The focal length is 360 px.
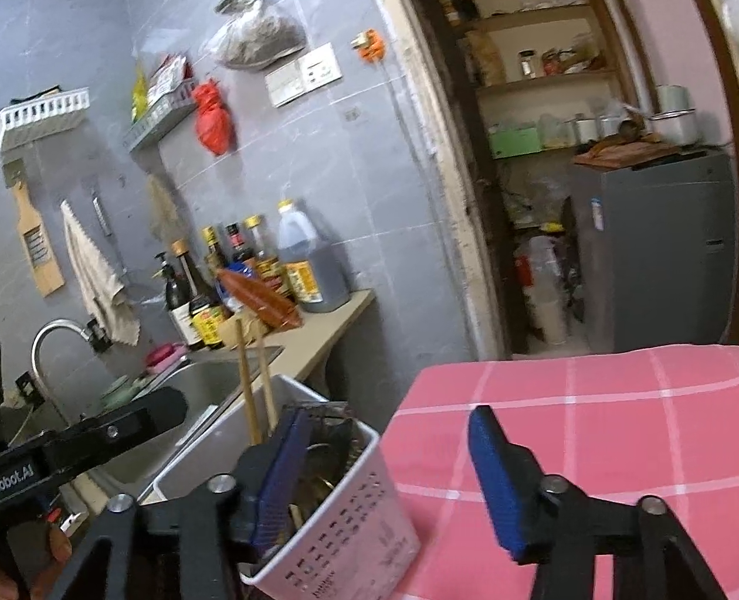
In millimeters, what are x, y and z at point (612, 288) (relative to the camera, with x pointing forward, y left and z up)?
(922, -735, 46)

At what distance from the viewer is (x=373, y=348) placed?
891 mm

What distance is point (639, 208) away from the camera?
77.7cm

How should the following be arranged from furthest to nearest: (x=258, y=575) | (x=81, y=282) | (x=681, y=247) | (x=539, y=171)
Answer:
(x=539, y=171) → (x=681, y=247) → (x=81, y=282) → (x=258, y=575)

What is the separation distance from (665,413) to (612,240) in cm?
79.1

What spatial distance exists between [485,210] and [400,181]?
0.230m

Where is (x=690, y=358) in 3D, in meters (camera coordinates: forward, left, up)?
(0.272, -0.347, -0.057)

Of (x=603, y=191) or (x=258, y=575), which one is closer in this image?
(x=258, y=575)

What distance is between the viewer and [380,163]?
0.682m

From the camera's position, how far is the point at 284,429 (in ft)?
0.328

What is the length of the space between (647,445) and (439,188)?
0.569m

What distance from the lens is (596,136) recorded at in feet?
4.538

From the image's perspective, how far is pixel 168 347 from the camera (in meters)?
0.832

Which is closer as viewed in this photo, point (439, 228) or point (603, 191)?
point (439, 228)

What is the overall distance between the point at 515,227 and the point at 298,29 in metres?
1.543

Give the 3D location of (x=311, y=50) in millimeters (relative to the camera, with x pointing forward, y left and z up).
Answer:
(608, 123, 515)

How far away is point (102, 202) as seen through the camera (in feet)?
2.385

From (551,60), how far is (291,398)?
1.992 m

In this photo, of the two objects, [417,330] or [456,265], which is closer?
[456,265]

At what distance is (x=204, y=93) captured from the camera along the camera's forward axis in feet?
2.256

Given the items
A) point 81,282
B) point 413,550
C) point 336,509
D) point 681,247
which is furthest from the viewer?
point 681,247

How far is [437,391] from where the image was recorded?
0.414m

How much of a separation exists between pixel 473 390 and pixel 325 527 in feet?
0.870
